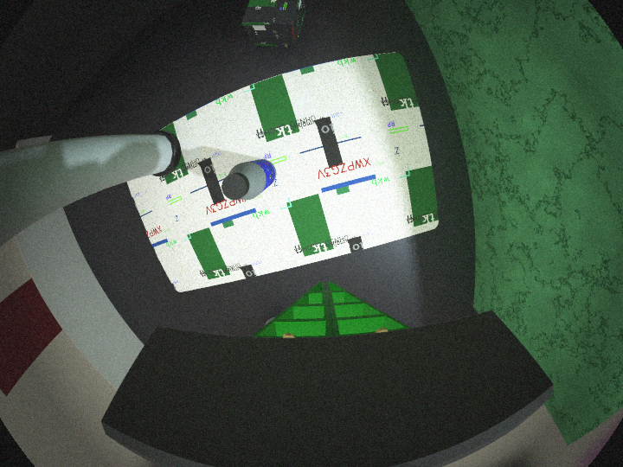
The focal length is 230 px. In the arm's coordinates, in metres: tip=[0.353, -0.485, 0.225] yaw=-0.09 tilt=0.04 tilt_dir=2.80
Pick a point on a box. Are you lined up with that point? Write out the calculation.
Box: pixel (274, 22)
Going straight down, the gripper lands at: (317, 193)
Gap right in the image ~ -0.057 m
Gap up in the image ~ 0.273 m
Image right, in the arm's axes = (cos(yaw), sin(yaw)) = (cos(-0.09), sin(-0.09)) = (0.996, -0.090)
Image up, in the arm's axes = (-sin(yaw), cos(yaw)) = (0.090, 0.996)
Move = gap right * image right + gap up * image up = -0.057 * (0.996, -0.090) + 0.273 * (0.090, 0.996) = (-0.032, 0.277) m
New position = tip + move = (0.353, -0.485) + (-0.032, 0.277) = (0.321, -0.208) m
Length of the move = sqrt((-0.032)**2 + 0.277**2) = 0.279 m
Lined up (within 0.02 m)? 0.279 >= 0.02, so no
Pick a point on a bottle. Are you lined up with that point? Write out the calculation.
Bottle: pixel (250, 179)
Going straight down, the gripper lands at: (317, 193)
Gap right in the image ~ -0.081 m
Gap up in the image ~ 0.044 m
Image right, in the arm's axes = (cos(yaw), sin(yaw)) = (cos(-0.09), sin(-0.09)) = (0.996, -0.090)
Image up, in the arm's axes = (-sin(yaw), cos(yaw)) = (0.090, 0.996)
Move = gap right * image right + gap up * image up = -0.081 * (0.996, -0.090) + 0.044 * (0.090, 0.996) = (-0.077, 0.051) m
New position = tip + move = (0.353, -0.485) + (-0.077, 0.051) = (0.276, -0.434) m
Length of the move = sqrt((-0.077)**2 + 0.051**2) = 0.092 m
Lined up (within 0.02 m)? 0.092 >= 0.02, so no
